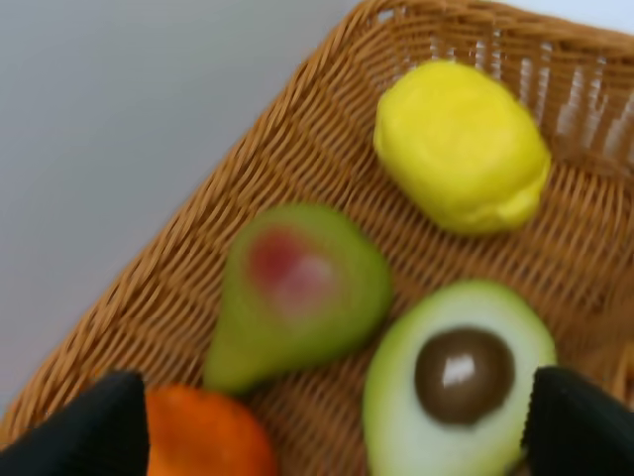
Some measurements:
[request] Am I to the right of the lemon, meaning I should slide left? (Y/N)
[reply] N
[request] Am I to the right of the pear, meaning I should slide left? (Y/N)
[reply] Y
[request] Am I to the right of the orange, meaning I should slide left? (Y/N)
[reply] Y
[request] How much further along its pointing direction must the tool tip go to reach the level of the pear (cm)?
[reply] approximately 8.4 cm
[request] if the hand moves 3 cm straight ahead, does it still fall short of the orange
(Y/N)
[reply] Y
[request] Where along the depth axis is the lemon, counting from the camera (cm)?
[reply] approximately 22.3 cm
